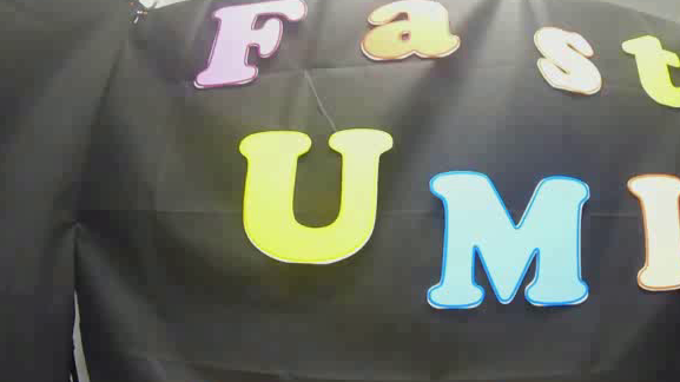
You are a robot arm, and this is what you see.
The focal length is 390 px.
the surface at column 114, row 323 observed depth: 0.763 metres
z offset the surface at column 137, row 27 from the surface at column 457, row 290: 0.314 metres
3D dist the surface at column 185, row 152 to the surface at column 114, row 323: 0.488 metres
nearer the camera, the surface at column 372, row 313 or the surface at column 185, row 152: The surface at column 372, row 313
